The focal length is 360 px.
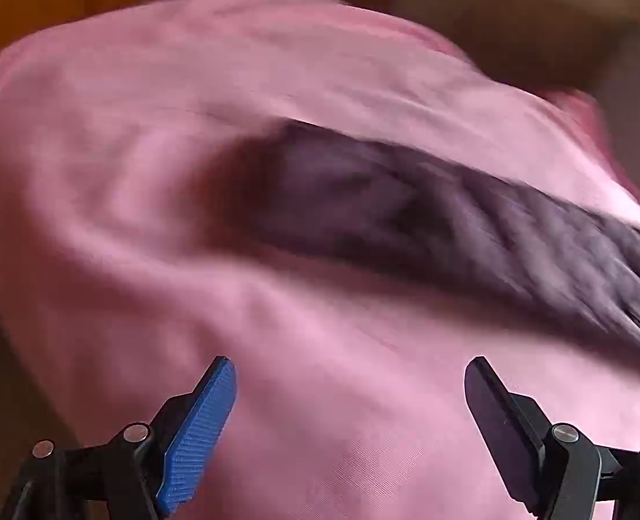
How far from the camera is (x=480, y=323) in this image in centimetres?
19.3

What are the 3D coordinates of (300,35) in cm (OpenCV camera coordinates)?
(-2.9, -27.1, 37.1)

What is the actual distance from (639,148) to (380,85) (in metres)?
0.837

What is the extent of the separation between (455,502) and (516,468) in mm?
89

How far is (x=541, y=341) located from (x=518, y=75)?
3.851ft

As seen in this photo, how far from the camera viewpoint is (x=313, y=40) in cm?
37.0

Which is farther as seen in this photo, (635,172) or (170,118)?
(635,172)

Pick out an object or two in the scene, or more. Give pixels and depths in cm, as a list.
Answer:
- pink bedcover (167,128): 24.2 cm

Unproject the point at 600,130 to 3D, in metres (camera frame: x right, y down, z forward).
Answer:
(0.685, -0.335, 0.640)

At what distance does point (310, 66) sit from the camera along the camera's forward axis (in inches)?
13.21

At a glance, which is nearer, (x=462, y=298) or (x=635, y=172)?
(x=462, y=298)

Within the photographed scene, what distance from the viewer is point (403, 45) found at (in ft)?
1.356

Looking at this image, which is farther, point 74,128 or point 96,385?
point 74,128

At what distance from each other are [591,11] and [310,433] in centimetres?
133.9

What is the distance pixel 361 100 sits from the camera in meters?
0.316

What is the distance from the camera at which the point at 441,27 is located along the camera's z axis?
43.05 inches

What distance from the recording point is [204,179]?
22.0cm

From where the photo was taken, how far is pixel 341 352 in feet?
0.536
